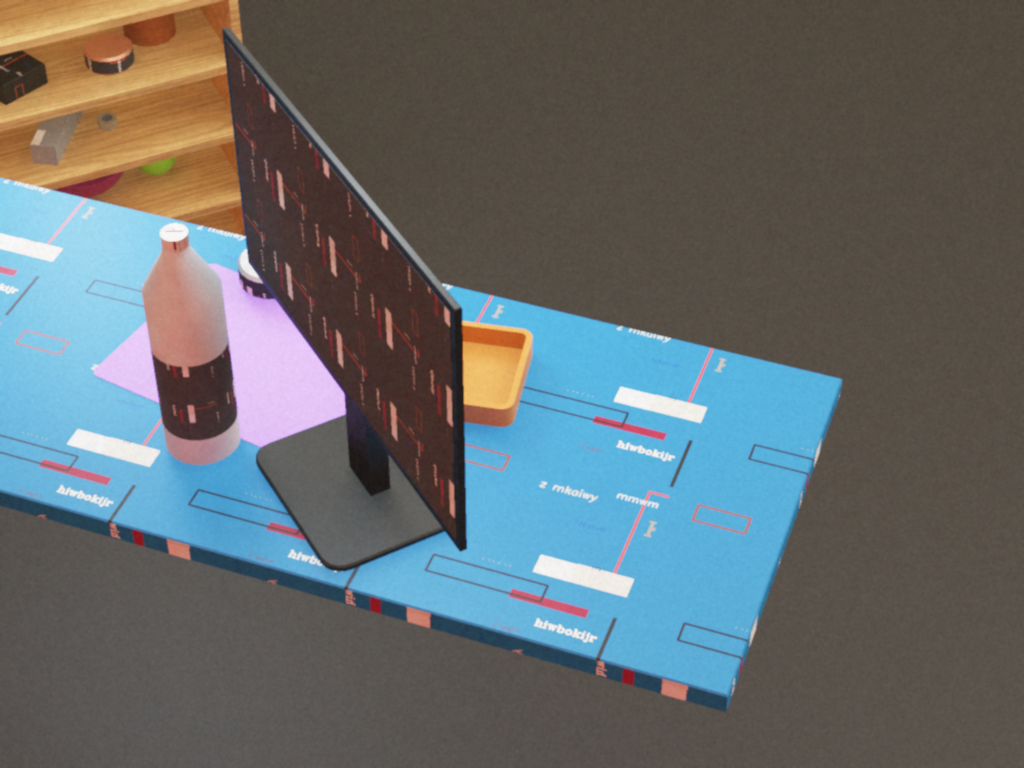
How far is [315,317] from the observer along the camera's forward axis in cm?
225.1

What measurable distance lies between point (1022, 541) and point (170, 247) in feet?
5.624

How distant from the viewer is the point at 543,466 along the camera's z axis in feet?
7.816

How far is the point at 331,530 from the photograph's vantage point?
7.523 ft

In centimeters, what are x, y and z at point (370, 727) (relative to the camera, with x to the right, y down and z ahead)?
(-21.2, 51.5, 307.3)

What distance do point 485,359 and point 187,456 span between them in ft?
1.270

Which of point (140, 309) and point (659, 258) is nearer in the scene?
point (140, 309)

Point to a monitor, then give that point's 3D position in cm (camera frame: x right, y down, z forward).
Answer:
(356,336), at (-16.3, -5.0, 214.3)

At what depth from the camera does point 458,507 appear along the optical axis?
2040 millimetres

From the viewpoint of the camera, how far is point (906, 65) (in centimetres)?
434.8

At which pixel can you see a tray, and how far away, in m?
(494, 372), 2.495 m

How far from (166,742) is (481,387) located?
3.010 ft

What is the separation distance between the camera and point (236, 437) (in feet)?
7.854

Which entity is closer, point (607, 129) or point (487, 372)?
point (487, 372)

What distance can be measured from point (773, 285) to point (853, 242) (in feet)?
0.682

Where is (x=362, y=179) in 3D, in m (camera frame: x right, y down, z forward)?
(-0.296, -0.405, 4.055)

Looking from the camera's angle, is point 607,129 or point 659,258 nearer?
point 659,258

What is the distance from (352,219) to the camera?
202.6 cm

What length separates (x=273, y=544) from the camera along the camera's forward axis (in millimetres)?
2292
